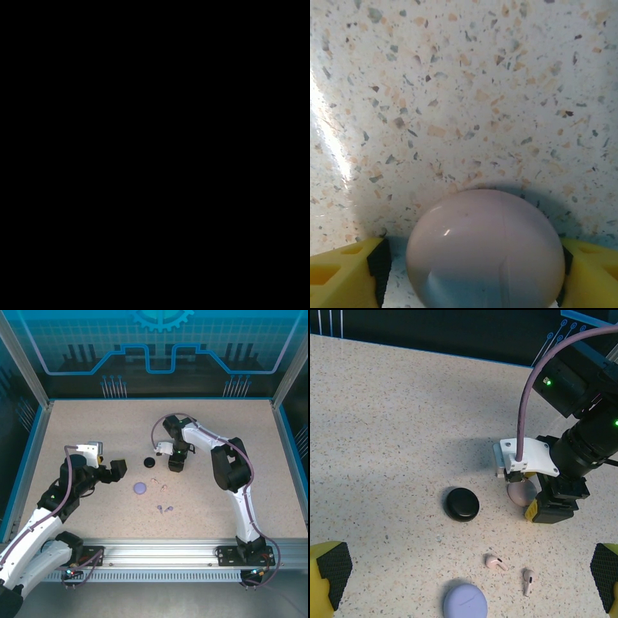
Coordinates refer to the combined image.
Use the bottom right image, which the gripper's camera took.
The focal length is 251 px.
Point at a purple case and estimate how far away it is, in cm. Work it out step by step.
Pixel: (465, 603)
Endpoints: (444, 600), (486, 600)
Apparent size = 486 - 444 = 42 px
True size ~ 4.7 cm
Depth = focal length * true size / apparent size = 251 * 4.7 / 42 = 28.1 cm
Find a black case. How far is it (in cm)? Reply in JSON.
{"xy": [461, 504], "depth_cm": 34.0}
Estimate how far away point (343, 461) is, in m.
0.335
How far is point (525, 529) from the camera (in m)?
0.377
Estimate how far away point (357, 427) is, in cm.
37.4
